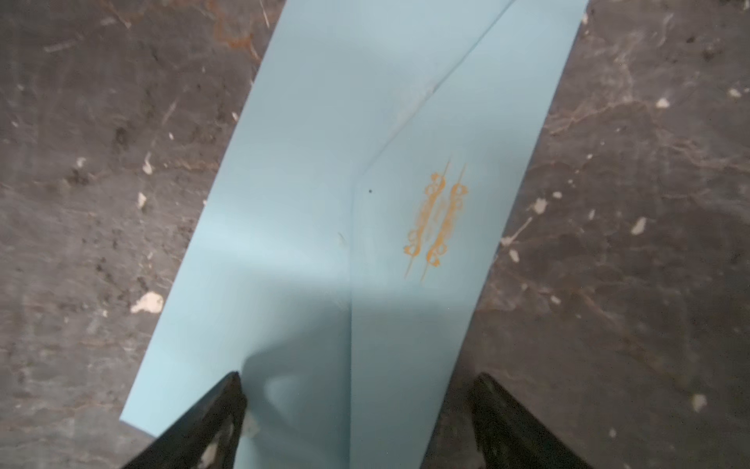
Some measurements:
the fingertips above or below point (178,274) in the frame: below
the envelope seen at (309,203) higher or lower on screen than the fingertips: higher
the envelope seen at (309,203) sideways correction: 0.018 metres left
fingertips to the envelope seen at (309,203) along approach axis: 0.034 metres
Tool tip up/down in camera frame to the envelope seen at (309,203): up
